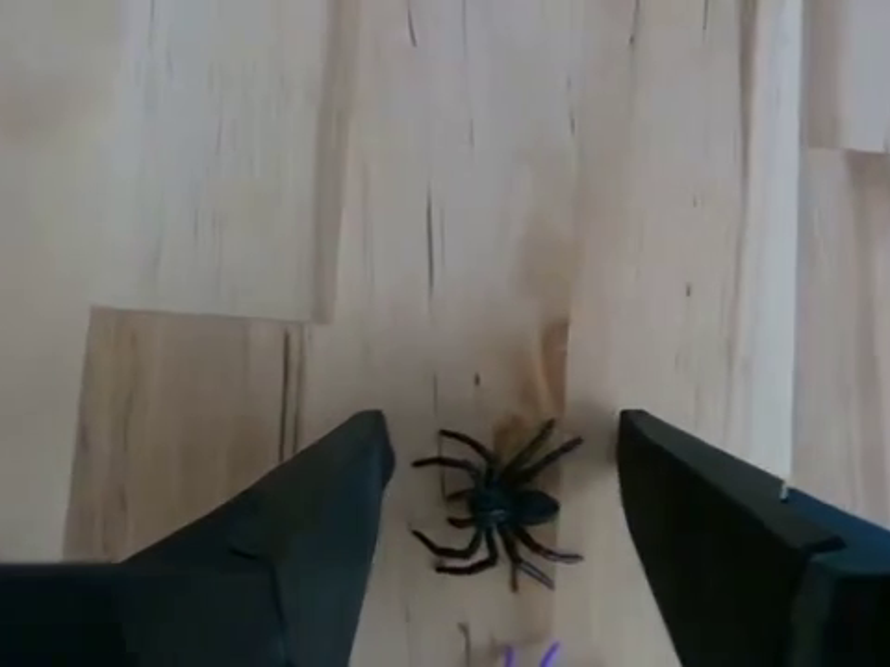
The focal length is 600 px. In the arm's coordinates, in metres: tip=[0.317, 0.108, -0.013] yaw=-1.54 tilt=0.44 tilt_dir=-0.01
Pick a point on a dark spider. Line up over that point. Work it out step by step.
Dark spider: at (508, 508)
Spot straight below the gripper: (507, 434)
Offset right in the picture ≈ 0.000 m
Offset up in the picture ≈ -0.012 m
Picture right, in the arm's axes = (cos(yaw), sin(yaw)) = (cos(-1.54), sin(-1.54)) = (0.031, -1.000)
Picture up, in the arm's axes = (-sin(yaw), cos(yaw)) = (1.000, 0.031)
Move = offset right × picture right + offset up × picture up = 0.000 × (0.031, -1.000) + (-0.012) × (1.000, 0.031) = (-0.012, 0.000) m
Goal = tip + move = (0.317, 0.108) + (-0.012, 0.000) = (0.305, 0.108) m
Length of the move = √((-0.012)² + 0.000²) = 0.012 m
Lined up before moving (within 0.02 m)? 0.012 < 0.02, so yes
